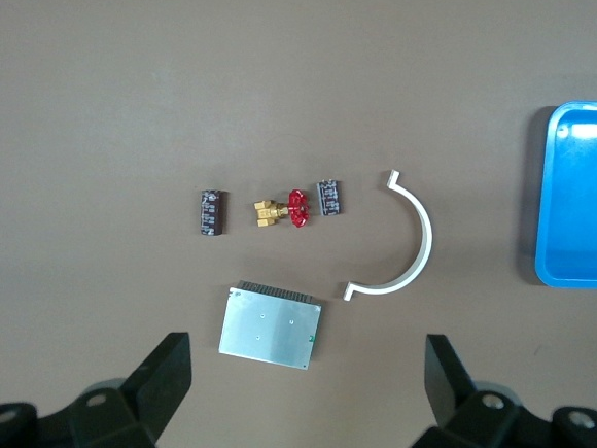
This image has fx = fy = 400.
Straight-line distance, gripper fingertips to the grey metal box at <271, 323>? I need it in millimetres. Answer in a sentence.
=> It measures 416 mm.
